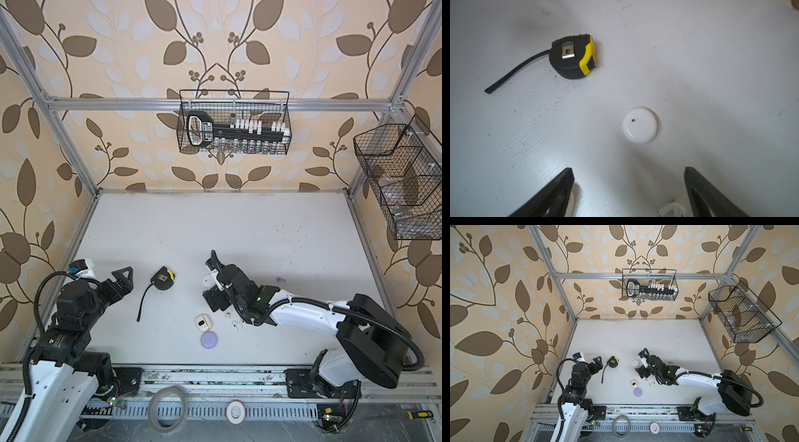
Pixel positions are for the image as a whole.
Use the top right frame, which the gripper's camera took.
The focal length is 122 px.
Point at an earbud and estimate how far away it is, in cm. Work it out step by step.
Location: (671, 207)
Endpoints: (659, 209), (685, 209)
Apparent span = 685 - 659 = 26 px
True span ≈ 3.2 cm
Depth = focal length × true span / apparent span = 122 × 3.2 / 26 = 15.0 cm
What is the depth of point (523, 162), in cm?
17.2
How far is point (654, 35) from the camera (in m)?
0.257
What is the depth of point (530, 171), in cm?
16.8
